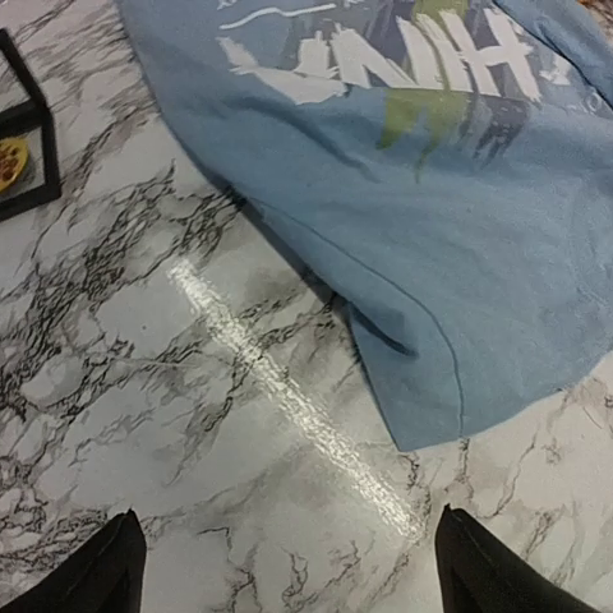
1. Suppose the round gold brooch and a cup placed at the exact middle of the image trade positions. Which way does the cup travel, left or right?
Left
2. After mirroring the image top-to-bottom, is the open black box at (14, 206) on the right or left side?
Left
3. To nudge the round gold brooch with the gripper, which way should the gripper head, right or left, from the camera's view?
Left
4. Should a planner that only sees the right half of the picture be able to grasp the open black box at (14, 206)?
No
